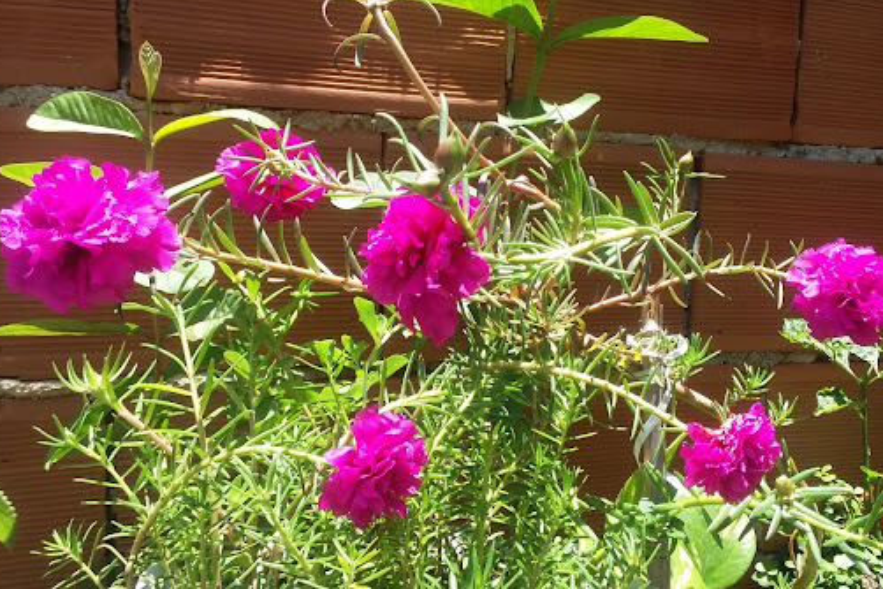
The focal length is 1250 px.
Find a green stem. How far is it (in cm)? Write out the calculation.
Position in the image: (590, 384)
Endpoints: (467, 370), (713, 414)
Size in pixels = sqrt((713 - 467)^2 + (414 - 370)^2) = 250 px
Actual size: about 7.5 cm
Depth = focal length * actual size / size in pixels = 1250 * 7.5 / 250 = 37.5 cm
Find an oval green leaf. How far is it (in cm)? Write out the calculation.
Position in the image: (628, 30)
Endpoints: (551, 41), (706, 37)
Size in pixels = sqrt((706 - 551)^2 + (41 - 37)^2) = 155 px
Actual size: about 5.9 cm
Depth = focal length * actual size / size in pixels = 1250 * 5.9 / 155 = 47.6 cm
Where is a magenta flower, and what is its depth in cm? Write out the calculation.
Position in the image: (85, 234)
Endpoints: (4, 257), (167, 208)
Size in pixels = sqrt((167 - 4)^2 + (257 - 208)^2) = 170 px
Actual size: about 4.7 cm
Depth = focal length * actual size / size in pixels = 1250 * 4.7 / 170 = 34.6 cm
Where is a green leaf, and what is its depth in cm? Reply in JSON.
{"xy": [62, 327], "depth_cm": 41.2}
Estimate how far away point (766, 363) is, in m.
0.588
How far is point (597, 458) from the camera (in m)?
0.558
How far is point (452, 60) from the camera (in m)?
0.517
